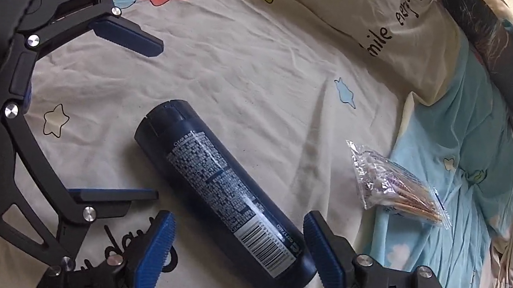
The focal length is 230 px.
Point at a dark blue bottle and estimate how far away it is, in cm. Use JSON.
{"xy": [251, 230], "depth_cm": 10.9}
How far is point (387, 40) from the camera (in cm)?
21.6
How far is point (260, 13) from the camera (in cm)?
24.8
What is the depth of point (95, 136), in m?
0.141
